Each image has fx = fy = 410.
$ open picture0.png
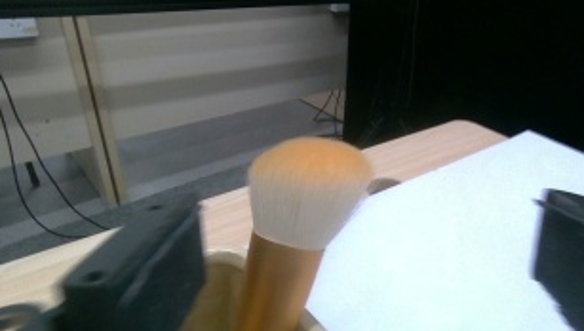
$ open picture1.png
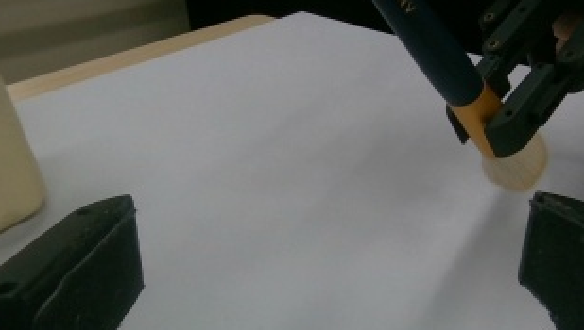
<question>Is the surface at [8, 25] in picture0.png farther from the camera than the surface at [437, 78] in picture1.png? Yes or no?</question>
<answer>Yes</answer>
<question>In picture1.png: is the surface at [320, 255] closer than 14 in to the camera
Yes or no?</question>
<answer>Yes</answer>
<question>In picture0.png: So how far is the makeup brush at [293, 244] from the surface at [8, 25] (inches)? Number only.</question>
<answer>47.2</answer>
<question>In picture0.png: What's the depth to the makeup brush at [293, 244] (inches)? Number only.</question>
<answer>4.5</answer>
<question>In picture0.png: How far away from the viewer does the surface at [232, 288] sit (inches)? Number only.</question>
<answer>6.4</answer>
